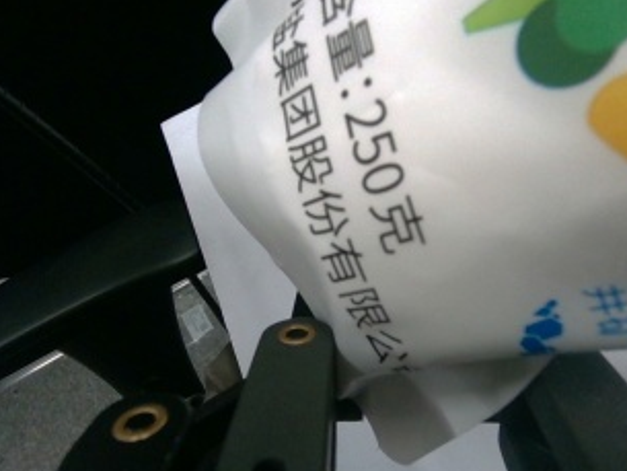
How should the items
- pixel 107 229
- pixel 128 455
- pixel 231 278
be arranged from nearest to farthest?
pixel 128 455
pixel 231 278
pixel 107 229

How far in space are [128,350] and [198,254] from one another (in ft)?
0.43

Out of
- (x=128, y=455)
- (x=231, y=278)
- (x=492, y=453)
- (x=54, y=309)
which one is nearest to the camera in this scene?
(x=128, y=455)

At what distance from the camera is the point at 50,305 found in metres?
0.34

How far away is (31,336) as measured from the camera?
33.9 centimetres

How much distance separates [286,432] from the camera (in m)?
0.06

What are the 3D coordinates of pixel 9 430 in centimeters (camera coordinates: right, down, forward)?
(-75.7, 49.0, 119.1)

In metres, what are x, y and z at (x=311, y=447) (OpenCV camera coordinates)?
(0.000, 0.025, 0.054)

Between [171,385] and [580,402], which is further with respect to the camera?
[171,385]

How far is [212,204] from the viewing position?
0.29 metres

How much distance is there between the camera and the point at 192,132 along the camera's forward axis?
37.1 centimetres

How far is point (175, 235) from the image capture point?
0.35 m

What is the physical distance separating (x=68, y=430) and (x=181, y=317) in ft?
1.20

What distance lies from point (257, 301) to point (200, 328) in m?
0.99

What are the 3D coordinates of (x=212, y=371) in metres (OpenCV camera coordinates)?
(-0.076, 0.104, 0.351)

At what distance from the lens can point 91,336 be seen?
374 millimetres

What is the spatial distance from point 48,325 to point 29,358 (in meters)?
0.04

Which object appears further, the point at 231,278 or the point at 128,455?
the point at 231,278

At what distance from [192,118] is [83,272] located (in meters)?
0.15

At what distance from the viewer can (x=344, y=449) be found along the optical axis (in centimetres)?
15.5

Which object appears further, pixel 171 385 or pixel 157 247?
pixel 171 385

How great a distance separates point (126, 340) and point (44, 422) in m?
1.01

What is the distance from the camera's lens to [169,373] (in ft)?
1.43
